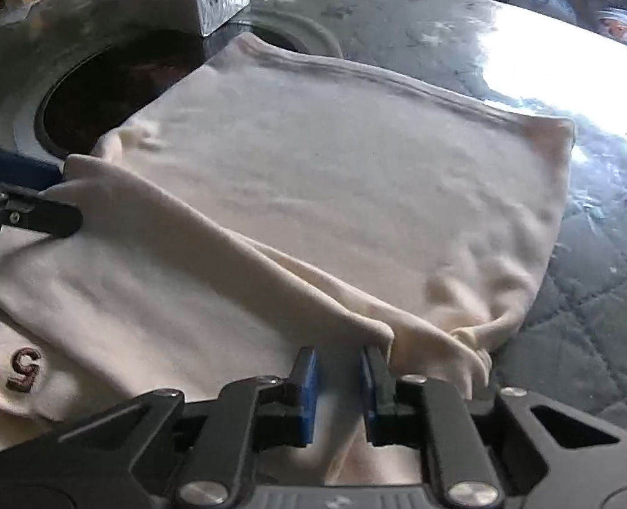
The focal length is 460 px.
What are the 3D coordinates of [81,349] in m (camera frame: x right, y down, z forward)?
(-0.095, 0.039, 0.169)

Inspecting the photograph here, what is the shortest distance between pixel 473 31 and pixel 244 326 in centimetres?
39.2

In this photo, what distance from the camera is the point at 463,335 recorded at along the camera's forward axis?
0.553 ft

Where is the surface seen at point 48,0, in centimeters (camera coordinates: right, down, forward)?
(-42.6, -39.7, 55.4)

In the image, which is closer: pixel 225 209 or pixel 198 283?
pixel 198 283

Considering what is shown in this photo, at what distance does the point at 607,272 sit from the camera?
0.707ft

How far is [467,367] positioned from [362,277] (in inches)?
3.00

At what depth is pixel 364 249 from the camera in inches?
8.72

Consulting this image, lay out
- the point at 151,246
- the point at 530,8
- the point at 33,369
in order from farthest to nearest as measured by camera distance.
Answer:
the point at 530,8
the point at 151,246
the point at 33,369

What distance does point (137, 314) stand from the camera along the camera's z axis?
19.0 centimetres

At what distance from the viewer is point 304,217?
0.772ft

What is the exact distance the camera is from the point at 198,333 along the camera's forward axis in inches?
7.27

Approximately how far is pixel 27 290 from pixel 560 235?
0.281 metres

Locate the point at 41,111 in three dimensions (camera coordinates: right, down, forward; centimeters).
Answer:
(-23.9, -12.3, 33.5)

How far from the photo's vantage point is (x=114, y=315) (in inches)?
7.44

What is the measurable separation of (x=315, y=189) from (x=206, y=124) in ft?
0.337

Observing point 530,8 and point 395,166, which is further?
point 530,8

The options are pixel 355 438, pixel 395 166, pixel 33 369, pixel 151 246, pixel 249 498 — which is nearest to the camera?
pixel 249 498

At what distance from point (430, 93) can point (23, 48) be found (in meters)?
0.474

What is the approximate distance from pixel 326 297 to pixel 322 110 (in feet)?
0.583

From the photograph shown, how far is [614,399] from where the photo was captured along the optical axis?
169 millimetres

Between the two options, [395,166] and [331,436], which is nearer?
[331,436]

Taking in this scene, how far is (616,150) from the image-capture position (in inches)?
11.33
